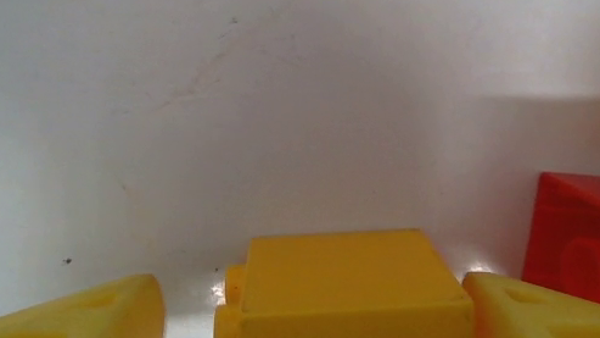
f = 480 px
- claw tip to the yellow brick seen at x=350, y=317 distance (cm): 2
